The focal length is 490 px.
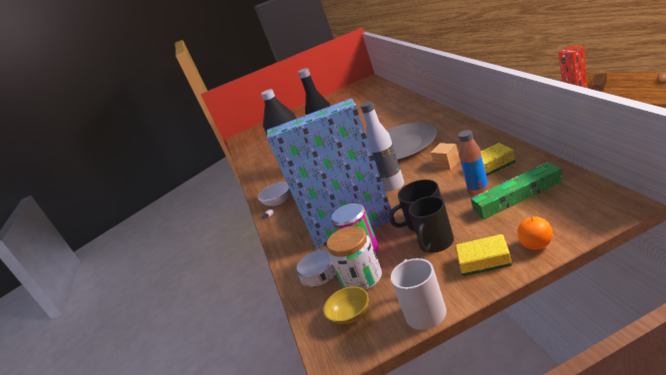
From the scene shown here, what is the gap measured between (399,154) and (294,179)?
449 mm

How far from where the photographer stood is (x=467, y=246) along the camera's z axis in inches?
35.89

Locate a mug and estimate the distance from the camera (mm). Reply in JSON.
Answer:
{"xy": [432, 224], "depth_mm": 948}

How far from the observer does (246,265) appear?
113.70 inches

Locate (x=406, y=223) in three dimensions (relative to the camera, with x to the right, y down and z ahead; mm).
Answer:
(160, 79, 1066)

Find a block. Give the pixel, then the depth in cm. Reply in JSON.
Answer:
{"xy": [445, 156], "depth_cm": 122.3}

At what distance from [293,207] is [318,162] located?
0.34 meters

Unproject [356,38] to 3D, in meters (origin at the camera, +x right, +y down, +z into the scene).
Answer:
(0.100, -0.634, 2.095)

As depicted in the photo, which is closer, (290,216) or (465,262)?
(465,262)

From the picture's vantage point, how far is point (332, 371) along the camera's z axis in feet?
2.67

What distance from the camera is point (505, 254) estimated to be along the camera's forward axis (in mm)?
861

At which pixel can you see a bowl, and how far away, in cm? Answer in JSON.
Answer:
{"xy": [346, 305], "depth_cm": 93.3}

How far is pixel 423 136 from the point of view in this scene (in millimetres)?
1445

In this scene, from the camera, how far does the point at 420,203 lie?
1.00 meters

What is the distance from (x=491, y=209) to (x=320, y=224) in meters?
0.37

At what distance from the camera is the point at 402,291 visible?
31.06 inches

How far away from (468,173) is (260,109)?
3.987 feet

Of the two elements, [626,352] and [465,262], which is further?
[465,262]

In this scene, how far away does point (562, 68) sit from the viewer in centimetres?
196.8
